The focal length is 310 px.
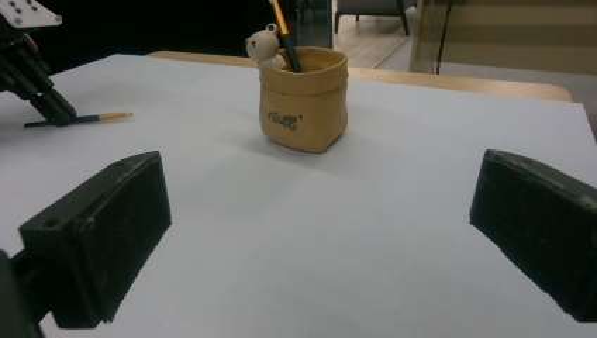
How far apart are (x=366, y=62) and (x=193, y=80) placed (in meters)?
2.28

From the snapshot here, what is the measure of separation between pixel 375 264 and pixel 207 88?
1.212 ft

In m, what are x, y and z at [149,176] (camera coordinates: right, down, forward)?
(-0.038, 0.002, 0.078)

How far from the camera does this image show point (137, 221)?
0.07m

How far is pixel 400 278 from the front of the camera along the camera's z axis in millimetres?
173

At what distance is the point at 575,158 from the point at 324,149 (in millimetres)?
199

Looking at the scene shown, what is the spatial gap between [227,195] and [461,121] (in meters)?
0.24

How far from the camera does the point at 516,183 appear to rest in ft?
0.25

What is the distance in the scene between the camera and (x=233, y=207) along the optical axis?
0.773 ft

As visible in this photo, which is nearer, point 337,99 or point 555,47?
point 337,99

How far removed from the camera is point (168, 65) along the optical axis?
1.855 feet

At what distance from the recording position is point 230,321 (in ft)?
0.54

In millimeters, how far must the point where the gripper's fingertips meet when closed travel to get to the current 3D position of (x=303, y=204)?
119

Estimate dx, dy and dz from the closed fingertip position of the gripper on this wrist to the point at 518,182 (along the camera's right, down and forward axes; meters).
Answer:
(0.046, -0.005, -0.037)

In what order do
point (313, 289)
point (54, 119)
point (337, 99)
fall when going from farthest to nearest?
point (54, 119) → point (337, 99) → point (313, 289)

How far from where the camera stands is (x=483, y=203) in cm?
8.7

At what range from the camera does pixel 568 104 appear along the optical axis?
0.31 meters

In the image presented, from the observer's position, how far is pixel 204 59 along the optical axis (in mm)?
634

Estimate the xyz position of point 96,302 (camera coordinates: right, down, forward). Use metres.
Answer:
(-0.040, 0.026, 0.060)

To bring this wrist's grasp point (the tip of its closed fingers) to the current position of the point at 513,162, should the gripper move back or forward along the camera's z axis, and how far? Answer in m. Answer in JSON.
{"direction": "back", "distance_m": 0.035}

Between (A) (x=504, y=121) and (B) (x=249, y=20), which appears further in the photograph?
(B) (x=249, y=20)

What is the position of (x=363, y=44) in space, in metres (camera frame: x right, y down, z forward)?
(0.643, -1.212, 2.937)

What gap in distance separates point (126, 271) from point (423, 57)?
161.7 centimetres

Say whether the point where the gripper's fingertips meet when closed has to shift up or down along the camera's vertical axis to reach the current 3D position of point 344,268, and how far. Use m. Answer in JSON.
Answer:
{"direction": "down", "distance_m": 0.050}

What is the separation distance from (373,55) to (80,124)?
2596 millimetres

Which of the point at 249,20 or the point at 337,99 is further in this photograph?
the point at 249,20

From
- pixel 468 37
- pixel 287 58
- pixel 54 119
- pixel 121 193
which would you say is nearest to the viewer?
pixel 121 193
